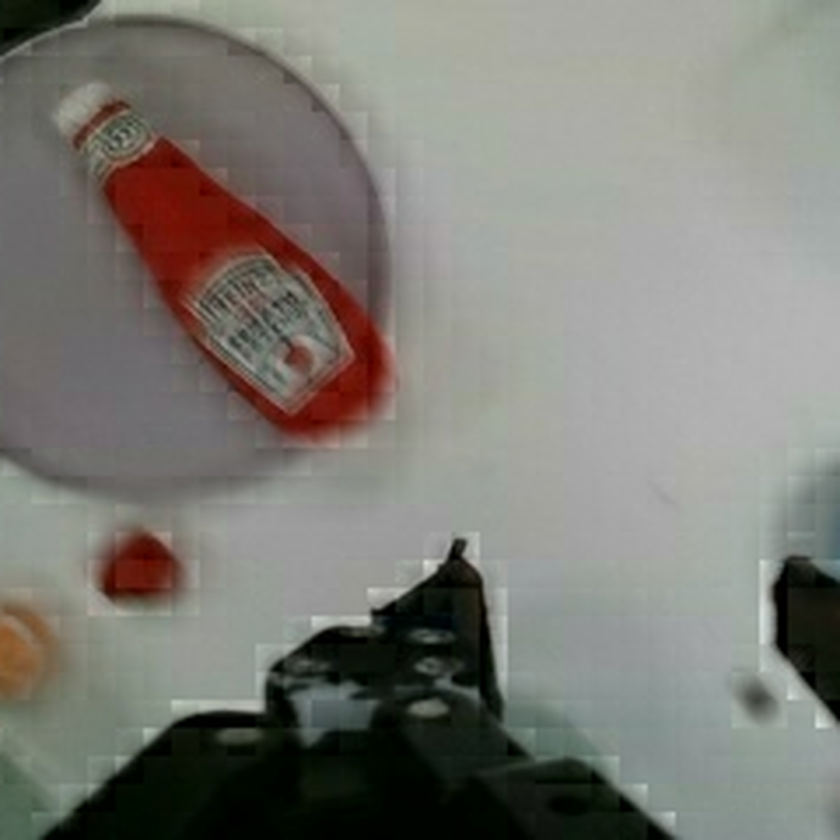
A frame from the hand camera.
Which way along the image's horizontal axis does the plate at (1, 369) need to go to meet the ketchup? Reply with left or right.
Right.
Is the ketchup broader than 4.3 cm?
Yes.
